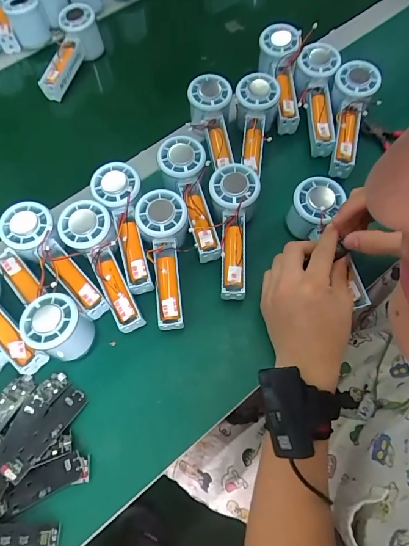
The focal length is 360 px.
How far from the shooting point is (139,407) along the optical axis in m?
0.370

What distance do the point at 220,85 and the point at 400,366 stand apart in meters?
0.465

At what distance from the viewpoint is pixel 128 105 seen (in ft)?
2.492

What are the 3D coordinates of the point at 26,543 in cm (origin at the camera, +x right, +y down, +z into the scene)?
(-15.7, 23.8, 31.7)

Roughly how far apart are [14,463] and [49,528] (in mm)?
65

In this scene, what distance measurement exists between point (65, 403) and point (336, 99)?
504 mm

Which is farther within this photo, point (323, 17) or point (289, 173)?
point (323, 17)

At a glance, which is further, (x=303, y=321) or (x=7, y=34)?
(x=7, y=34)

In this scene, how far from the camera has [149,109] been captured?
80.7 centimetres

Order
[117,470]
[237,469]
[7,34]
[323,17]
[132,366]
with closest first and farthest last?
[117,470], [132,366], [237,469], [7,34], [323,17]

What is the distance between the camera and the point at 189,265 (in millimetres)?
428

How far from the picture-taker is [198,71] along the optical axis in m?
0.811

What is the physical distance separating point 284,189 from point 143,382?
31.3 cm

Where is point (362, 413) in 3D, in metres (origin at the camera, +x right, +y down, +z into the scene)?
(0.202, 0.179, 0.458)

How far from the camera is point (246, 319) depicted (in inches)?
16.07

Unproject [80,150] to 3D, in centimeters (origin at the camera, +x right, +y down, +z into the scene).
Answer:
(-28.6, -28.2, 82.7)

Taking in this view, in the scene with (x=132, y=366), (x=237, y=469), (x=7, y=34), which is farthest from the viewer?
(x=7, y=34)

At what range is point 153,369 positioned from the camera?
0.388 metres

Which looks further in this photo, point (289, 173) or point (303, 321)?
point (289, 173)

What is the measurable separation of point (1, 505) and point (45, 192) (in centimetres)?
70.8

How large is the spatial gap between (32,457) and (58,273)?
7.26 inches

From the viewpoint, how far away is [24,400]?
14.41 inches

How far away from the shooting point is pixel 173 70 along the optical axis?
0.780 metres
